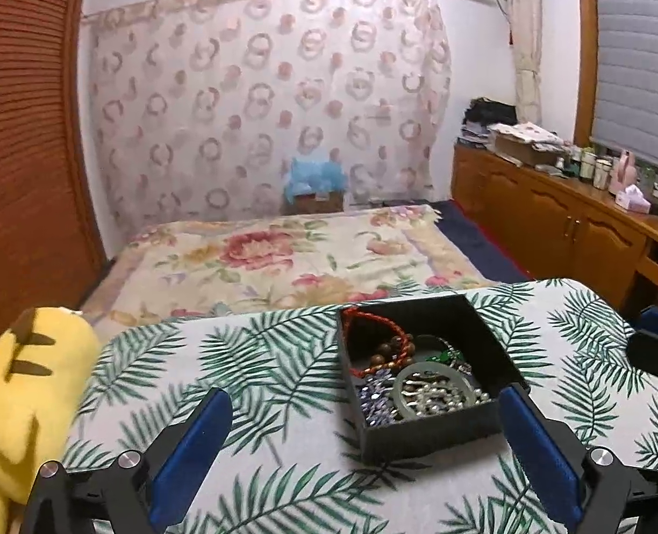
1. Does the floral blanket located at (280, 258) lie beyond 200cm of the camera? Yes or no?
no
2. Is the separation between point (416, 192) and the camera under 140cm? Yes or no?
no
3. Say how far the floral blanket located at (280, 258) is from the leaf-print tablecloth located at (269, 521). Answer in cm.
97.9cm
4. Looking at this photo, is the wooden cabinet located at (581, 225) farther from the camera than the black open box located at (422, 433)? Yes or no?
yes
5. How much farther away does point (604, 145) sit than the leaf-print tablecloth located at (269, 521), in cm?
112.7cm
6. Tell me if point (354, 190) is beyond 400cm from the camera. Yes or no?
no
